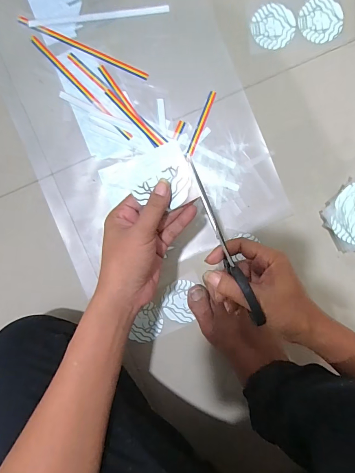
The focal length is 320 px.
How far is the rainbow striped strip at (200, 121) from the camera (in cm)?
50.1
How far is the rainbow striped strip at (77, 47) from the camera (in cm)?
50.5
